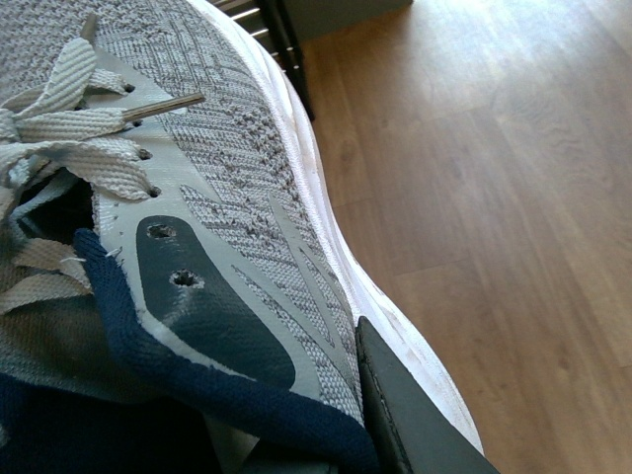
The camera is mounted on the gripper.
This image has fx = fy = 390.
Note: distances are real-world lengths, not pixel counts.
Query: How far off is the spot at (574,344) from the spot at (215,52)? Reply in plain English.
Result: Roughly 58.2 cm.
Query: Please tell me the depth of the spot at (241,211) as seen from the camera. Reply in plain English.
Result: Approximately 8.5 cm.
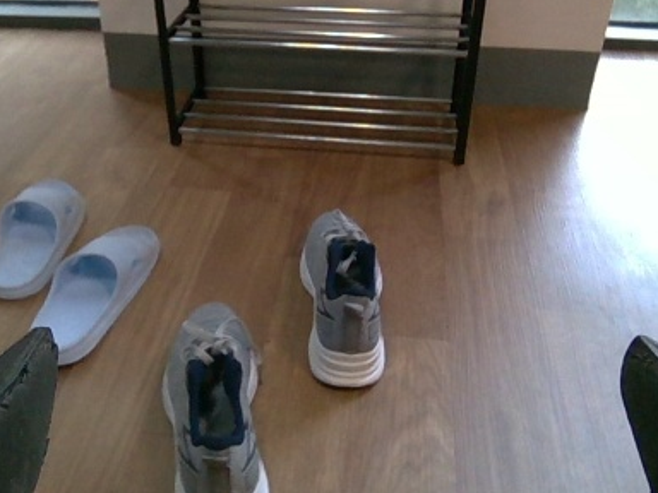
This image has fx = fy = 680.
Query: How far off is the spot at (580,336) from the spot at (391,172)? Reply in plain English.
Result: Roughly 43.8 cm.
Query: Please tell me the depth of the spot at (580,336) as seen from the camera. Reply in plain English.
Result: Approximately 85.3 cm.
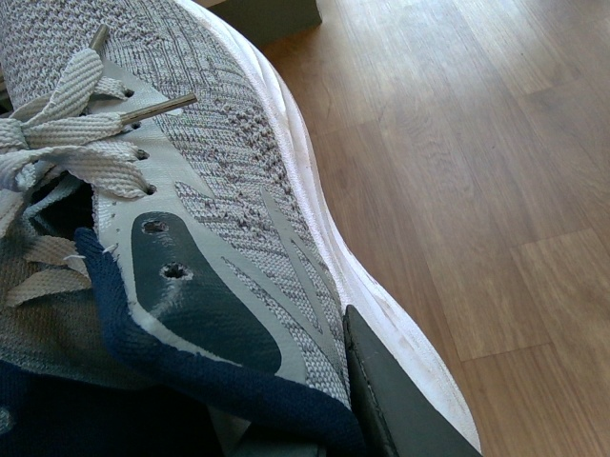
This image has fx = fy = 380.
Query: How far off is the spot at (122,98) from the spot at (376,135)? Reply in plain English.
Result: Roughly 57.8 cm.
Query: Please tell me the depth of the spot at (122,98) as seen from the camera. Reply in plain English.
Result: Approximately 10.1 cm.
